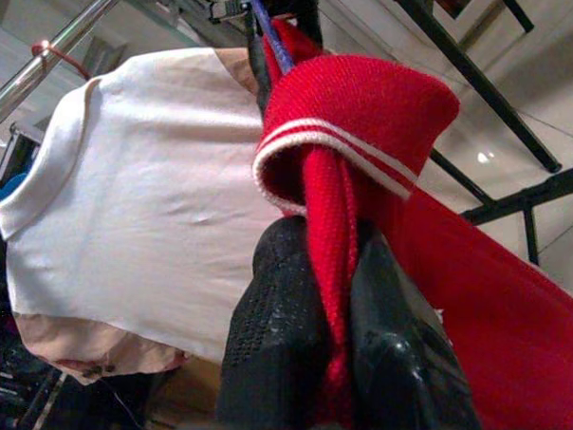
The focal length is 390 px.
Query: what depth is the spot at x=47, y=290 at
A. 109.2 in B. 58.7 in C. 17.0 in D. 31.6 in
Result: C
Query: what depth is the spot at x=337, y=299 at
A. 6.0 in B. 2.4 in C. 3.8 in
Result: B
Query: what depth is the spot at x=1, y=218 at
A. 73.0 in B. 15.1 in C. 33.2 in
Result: B
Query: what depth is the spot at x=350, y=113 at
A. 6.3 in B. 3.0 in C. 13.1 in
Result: B
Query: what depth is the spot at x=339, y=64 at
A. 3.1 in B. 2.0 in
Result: A
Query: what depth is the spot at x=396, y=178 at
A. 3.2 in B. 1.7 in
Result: A
